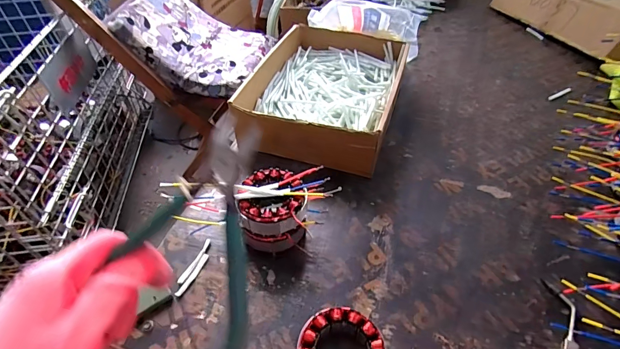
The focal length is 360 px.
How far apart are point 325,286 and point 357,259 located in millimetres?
57

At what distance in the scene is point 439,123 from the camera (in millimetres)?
664

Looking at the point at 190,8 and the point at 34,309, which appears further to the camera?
the point at 190,8

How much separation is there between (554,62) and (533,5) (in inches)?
7.94

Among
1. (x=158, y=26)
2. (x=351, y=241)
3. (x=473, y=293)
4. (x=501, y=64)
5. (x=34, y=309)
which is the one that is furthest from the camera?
(x=158, y=26)

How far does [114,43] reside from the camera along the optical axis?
0.98 m

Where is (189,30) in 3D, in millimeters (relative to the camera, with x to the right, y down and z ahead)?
(-386, -461, 1151)

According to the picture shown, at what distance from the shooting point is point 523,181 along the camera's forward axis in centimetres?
56.3

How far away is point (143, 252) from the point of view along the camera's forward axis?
0.726 ft

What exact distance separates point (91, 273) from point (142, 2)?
1.08 meters

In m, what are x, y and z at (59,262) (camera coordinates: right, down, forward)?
(-0.141, 0.050, 0.203)

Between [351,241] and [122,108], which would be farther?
[122,108]

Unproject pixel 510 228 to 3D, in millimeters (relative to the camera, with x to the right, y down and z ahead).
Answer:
(278, 75, 498)

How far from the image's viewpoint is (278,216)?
1.371 ft

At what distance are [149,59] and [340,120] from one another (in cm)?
70.1

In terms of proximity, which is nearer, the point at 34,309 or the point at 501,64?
the point at 34,309

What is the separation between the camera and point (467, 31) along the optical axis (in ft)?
3.10

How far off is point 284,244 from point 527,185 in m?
0.39

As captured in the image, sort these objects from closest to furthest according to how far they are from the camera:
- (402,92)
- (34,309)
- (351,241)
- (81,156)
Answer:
(34,309)
(351,241)
(402,92)
(81,156)

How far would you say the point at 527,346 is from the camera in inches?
15.31

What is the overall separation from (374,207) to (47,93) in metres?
0.78

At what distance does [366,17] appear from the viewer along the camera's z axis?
752mm

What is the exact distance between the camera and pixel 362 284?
0.44 m
